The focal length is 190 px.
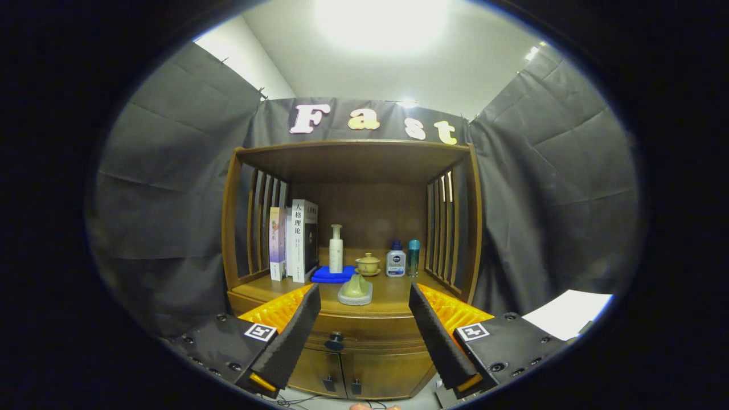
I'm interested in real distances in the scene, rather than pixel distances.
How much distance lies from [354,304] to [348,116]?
104.5 centimetres

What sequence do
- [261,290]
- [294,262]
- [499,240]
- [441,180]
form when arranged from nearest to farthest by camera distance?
[261,290]
[294,262]
[441,180]
[499,240]

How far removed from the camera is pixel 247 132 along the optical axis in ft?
2.873

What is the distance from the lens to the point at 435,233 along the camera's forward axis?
56.0 centimetres

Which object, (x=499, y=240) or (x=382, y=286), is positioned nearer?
(x=382, y=286)

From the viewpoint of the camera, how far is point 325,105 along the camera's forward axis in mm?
941

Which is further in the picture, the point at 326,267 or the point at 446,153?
the point at 326,267

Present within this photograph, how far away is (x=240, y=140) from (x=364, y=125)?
755 mm

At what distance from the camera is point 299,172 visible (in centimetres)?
55.1

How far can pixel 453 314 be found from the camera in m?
0.087

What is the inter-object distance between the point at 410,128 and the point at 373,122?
221 millimetres

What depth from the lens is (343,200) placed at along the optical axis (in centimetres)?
69.1

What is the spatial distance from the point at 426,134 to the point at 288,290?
1.092 meters

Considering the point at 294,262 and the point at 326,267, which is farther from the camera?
the point at 326,267

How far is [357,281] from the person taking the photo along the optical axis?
379 mm

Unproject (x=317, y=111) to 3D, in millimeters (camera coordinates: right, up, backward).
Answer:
(-303, 689, -924)

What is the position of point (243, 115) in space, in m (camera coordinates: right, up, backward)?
(-0.820, 0.732, -0.849)

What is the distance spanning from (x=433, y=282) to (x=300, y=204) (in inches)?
18.26

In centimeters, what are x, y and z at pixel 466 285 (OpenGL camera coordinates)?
(20.6, -17.5, -32.9)

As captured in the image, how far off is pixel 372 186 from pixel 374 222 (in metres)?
0.157

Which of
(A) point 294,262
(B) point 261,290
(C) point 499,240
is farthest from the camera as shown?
(C) point 499,240

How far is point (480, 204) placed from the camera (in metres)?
0.327

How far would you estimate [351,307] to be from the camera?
33.7 cm
